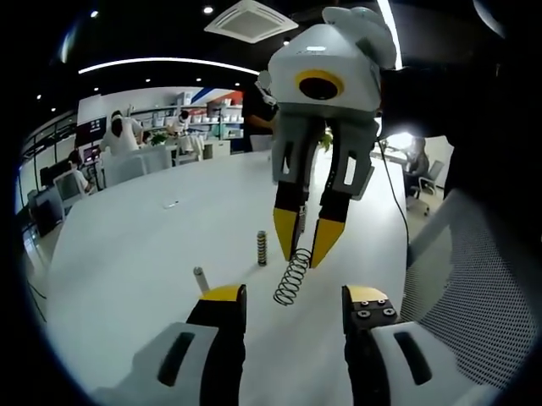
For this image, determine the depth of the spot at pixel (201, 214). (Unit: cm)
41.9 centimetres.
For this image, determine the depth of the spot at pixel (320, 288). (Unit: cm)
23.3 centimetres.
For this image, determine the depth of the spot at pixel (265, 266). (Unit: cm)
27.2 centimetres.
For this image, determine the depth of the spot at pixel (433, 143). (Unit: cm)
326.7 centimetres.
For this image, determine the depth of the spot at pixel (241, 272). (Unit: cm)
25.4 centimetres.
For this image, determine the depth of the spot at pixel (193, 205). (Unit: cm)
46.6 centimetres.
